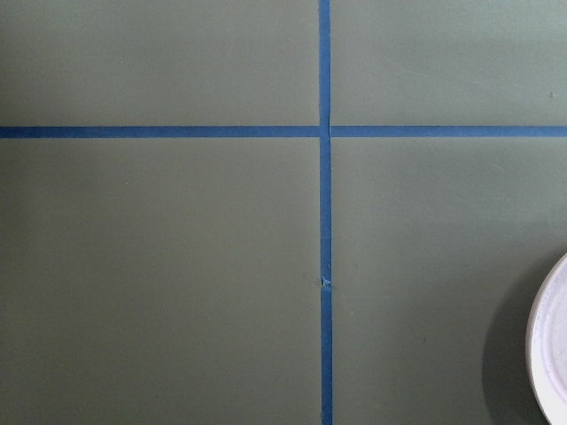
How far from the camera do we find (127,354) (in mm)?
362

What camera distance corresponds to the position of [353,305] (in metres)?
0.369

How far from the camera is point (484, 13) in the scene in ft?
1.203

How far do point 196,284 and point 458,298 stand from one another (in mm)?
236

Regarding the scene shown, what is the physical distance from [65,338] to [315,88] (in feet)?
1.016

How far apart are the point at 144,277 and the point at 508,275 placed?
1.073 feet

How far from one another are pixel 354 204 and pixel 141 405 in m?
0.259

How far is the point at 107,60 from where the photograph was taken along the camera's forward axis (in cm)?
35.4

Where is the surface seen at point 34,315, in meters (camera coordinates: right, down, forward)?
(-0.217, 0.088, 0.357)

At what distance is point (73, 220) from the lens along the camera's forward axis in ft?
1.170

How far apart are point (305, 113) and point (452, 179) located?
0.144 meters

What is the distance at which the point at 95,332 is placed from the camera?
36.0 cm

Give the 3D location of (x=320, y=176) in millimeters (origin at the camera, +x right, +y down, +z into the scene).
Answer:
(32, -34, 365)

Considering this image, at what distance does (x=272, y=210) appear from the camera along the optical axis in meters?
0.364

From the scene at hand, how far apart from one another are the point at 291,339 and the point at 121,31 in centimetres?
30.7

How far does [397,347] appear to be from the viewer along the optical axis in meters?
0.372

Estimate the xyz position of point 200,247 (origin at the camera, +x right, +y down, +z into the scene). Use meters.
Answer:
(-0.073, 0.029, 0.362)

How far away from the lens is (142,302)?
361mm
